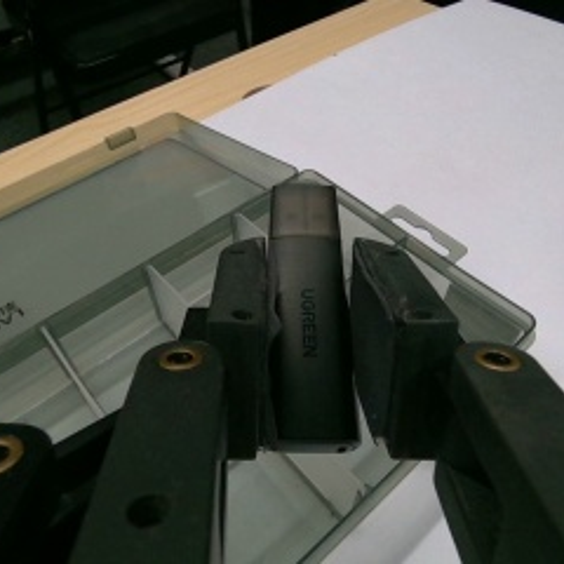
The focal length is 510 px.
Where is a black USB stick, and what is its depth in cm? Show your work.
Location: (313, 400)
Opposite edges: (281, 320), (347, 314)
Apparent span = √((347 - 281)² + (320 - 314)²) = 66 px
Actual span ≈ 1.2 cm
Distance from the camera = focal length · actual span / apparent span = 510 · 1.2 / 66 = 9.3 cm
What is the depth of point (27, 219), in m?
0.292
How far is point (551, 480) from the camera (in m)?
0.052
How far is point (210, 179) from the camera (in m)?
0.303
